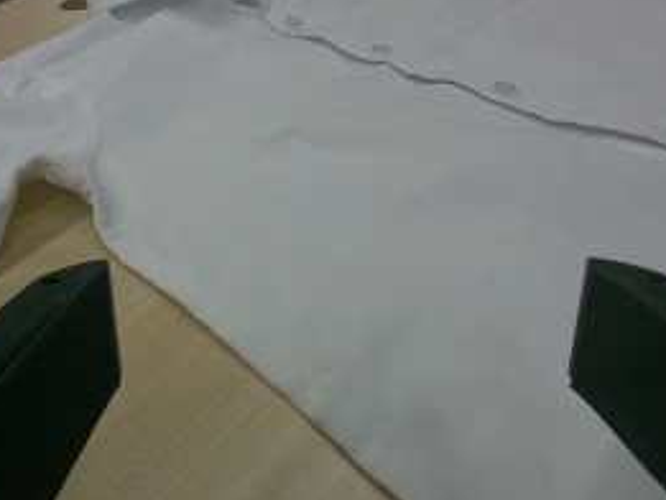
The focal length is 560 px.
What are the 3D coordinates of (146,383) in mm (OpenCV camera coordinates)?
(-52, 38, 153)

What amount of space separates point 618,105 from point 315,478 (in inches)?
7.90

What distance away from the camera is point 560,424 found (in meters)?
0.14

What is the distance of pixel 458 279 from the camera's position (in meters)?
0.17

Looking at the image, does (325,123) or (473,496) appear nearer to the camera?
(473,496)

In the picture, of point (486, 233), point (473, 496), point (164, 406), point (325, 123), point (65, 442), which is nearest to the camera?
point (65, 442)

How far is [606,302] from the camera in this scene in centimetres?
9.2

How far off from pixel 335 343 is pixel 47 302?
0.305 ft

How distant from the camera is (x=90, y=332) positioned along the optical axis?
84 millimetres

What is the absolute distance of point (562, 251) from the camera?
179 mm

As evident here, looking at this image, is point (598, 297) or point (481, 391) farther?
point (481, 391)

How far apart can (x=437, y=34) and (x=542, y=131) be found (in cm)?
11.1

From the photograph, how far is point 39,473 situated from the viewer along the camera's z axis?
7.0 centimetres

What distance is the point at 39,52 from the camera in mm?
307

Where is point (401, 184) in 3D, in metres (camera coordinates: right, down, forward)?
(0.026, -0.025, 0.211)

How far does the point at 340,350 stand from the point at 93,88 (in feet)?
0.70

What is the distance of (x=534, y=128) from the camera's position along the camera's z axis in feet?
0.76

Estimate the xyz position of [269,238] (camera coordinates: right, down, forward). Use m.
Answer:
(-0.023, -0.004, 0.194)

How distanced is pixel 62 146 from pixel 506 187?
188 millimetres

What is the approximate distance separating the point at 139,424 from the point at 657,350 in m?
0.12

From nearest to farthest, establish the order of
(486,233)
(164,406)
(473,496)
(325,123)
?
1. (473,496)
2. (164,406)
3. (486,233)
4. (325,123)

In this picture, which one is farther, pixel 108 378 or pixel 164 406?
pixel 164 406

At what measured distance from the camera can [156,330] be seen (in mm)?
167
